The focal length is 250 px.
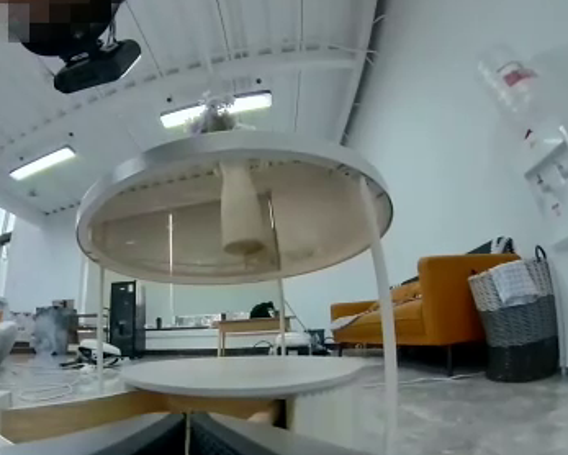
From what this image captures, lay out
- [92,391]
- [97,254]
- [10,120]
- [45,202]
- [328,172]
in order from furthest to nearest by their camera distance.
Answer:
[45,202] → [10,120] → [92,391] → [97,254] → [328,172]

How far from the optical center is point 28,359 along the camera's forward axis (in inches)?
55.57

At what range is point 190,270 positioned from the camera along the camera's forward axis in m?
0.57

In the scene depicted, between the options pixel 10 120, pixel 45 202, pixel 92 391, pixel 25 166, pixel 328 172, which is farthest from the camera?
pixel 45 202

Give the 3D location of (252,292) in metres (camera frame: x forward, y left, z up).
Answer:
(3.469, 0.416, -0.911)

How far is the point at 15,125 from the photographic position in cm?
184.2

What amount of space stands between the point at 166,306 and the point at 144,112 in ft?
8.76

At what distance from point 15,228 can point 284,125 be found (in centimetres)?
561.4

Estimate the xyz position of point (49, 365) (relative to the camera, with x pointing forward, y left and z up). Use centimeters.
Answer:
(124.8, 195.3, -112.2)

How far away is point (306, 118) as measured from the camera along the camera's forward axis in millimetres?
3273

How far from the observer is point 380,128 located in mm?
2640

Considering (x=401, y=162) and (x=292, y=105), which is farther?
(x=292, y=105)

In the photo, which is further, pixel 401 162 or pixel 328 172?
pixel 401 162

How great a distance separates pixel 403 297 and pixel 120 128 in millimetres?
3379

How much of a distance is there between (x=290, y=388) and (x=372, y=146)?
2990 millimetres

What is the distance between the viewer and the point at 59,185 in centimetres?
298.0

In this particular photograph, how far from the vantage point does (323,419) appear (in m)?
0.23

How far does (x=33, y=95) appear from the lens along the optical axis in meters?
1.72

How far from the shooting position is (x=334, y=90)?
2937mm

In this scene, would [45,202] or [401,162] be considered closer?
[401,162]

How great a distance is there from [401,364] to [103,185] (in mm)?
1815

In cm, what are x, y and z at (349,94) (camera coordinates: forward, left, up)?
(280.5, -76.2, 145.1)

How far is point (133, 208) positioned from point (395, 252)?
260.8 cm
